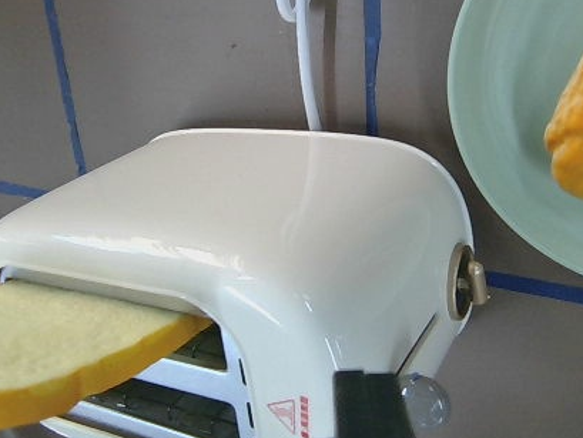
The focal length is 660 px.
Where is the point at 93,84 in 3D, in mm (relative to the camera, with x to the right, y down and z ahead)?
(-142, -97, 475)

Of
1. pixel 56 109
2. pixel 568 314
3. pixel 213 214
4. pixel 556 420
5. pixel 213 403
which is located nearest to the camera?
pixel 213 214

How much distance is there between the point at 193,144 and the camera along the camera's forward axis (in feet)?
1.303

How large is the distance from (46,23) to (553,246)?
0.374m

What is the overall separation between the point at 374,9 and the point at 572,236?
15.7 centimetres

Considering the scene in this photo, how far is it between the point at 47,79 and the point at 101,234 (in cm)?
24.7

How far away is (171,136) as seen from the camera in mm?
427

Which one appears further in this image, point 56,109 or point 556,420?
point 56,109

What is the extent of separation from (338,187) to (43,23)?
0.287m

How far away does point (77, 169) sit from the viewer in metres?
0.520

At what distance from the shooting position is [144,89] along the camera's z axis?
1.481 ft

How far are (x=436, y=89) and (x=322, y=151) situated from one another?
0.231 ft

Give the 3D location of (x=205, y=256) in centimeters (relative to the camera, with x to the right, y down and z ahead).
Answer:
(-3.4, 1.5, 26.7)

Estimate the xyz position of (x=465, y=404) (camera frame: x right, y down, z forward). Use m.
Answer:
(0.111, 0.118, 0.425)

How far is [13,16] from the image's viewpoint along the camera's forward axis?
0.486 meters

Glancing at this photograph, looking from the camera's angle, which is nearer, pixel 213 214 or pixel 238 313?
pixel 238 313

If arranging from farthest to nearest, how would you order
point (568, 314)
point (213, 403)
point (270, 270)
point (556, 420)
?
point (556, 420)
point (568, 314)
point (213, 403)
point (270, 270)

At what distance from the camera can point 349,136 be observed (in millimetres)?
370

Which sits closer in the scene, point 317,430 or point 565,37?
point 317,430

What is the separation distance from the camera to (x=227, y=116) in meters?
0.425

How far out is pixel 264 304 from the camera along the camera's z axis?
25.0cm

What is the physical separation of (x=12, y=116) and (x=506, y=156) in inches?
15.47

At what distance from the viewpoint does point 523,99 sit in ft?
1.063
